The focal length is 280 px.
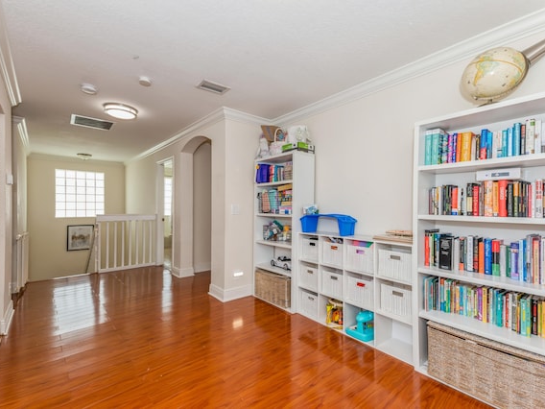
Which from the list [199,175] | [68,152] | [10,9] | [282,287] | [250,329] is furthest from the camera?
[68,152]

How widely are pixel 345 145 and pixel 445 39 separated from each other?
118 cm

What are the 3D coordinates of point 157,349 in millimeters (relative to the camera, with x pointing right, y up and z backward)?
(-957, -1211, -2258)

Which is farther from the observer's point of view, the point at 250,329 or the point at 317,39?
the point at 250,329

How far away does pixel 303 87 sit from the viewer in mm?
2833

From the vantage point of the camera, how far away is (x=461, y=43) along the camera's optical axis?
6.84ft

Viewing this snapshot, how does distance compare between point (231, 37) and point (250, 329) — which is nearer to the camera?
point (231, 37)

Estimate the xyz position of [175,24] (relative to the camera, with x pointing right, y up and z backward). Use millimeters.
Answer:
(-653, 1203, -1820)

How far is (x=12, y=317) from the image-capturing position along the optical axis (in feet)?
9.15

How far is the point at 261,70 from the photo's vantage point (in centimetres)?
248

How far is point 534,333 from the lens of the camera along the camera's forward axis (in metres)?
1.71

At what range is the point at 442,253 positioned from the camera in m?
2.06

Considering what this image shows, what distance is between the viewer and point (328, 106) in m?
3.12

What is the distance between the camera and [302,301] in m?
3.05

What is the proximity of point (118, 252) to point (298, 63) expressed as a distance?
22.0 feet

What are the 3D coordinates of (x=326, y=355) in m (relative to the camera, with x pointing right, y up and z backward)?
(0.43, -1.22, -2.24)

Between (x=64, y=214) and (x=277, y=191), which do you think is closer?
(x=277, y=191)

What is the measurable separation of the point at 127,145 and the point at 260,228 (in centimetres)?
360

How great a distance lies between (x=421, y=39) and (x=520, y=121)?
2.87 ft

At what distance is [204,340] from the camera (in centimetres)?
244

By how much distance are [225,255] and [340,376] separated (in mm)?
1927

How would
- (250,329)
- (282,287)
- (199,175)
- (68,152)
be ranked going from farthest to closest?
(68,152) > (199,175) > (282,287) > (250,329)

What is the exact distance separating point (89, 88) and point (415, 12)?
2.91m
